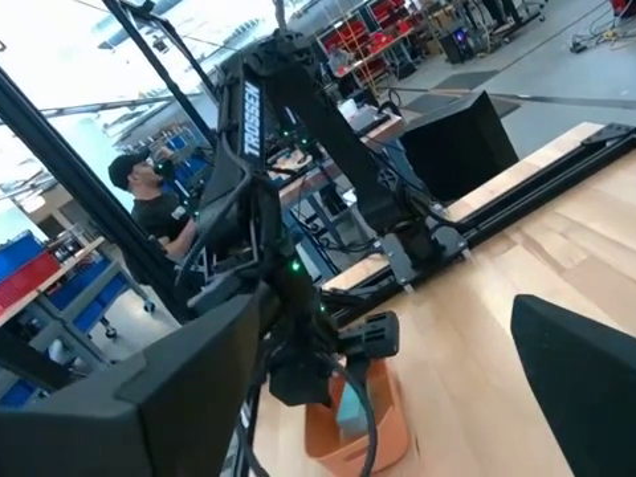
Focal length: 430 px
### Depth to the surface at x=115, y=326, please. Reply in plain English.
The z-distance from the camera to the surface at x=115, y=326 is 396.4 centimeters.

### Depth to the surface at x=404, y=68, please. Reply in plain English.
The z-distance from the camera to the surface at x=404, y=68 is 595.0 centimeters.

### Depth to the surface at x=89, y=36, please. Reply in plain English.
The z-distance from the camera to the surface at x=89, y=36 is 447.0 centimeters.

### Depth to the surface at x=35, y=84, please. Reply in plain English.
The z-distance from the camera to the surface at x=35, y=84 is 426.5 centimeters.

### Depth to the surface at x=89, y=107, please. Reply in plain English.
The z-distance from the camera to the surface at x=89, y=107 is 455.8 centimeters.

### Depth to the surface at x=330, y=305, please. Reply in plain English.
The z-distance from the camera to the surface at x=330, y=305 is 70.6 centimeters.

